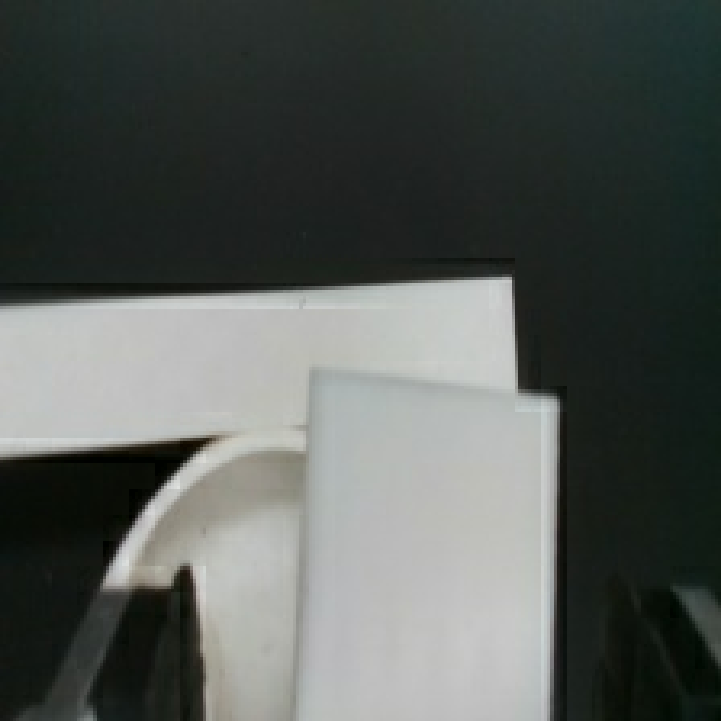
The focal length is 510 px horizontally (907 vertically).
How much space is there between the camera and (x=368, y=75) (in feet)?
0.550

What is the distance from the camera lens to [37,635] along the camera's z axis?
0.149m

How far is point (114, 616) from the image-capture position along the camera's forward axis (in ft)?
0.246

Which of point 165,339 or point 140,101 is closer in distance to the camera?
point 165,339

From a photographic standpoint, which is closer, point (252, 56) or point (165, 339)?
point (165, 339)

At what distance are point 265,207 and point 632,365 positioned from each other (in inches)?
5.26

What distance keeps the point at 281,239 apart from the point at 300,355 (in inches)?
1.46

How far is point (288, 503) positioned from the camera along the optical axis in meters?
0.152

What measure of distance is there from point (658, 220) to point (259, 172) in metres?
0.143

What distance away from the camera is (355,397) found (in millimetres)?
73

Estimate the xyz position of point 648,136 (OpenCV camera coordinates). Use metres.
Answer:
(0.103, -0.045, 0.186)

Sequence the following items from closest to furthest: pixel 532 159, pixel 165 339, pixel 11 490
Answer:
pixel 165 339 → pixel 11 490 → pixel 532 159

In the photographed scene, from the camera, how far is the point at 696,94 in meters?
0.190

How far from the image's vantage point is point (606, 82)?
18.3 cm

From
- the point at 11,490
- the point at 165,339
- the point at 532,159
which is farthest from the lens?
the point at 532,159

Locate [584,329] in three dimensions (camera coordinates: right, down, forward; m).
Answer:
(0.078, -0.005, 0.181)

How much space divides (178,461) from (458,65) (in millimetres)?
117

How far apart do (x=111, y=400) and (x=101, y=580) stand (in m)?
0.045

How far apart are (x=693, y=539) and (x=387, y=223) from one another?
0.434 ft

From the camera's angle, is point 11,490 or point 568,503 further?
point 568,503

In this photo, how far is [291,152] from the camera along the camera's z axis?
0.163 meters

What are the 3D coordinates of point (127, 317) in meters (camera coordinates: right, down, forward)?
(-0.059, -0.005, 0.125)

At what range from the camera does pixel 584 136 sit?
0.595ft
